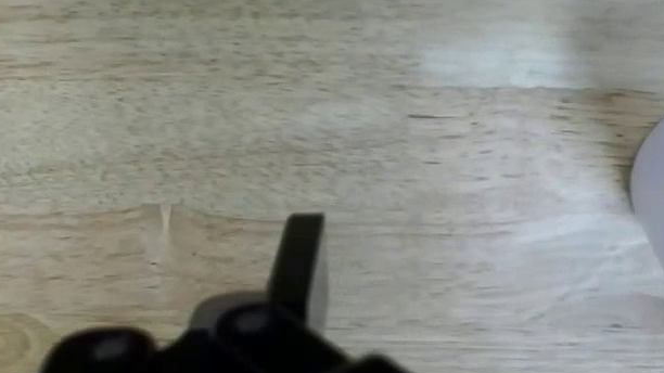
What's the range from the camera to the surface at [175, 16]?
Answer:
That's 30.3 centimeters.
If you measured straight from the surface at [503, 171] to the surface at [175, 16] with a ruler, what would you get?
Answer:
My estimate is 14.0 centimeters.
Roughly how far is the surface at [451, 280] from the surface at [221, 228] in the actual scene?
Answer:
Straight line: 9.7 centimeters.
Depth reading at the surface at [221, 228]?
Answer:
I'd estimate 33.1 centimeters.
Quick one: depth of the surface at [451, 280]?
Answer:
That's 32.9 centimeters.
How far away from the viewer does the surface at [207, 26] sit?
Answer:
It's about 30.3 centimeters away.
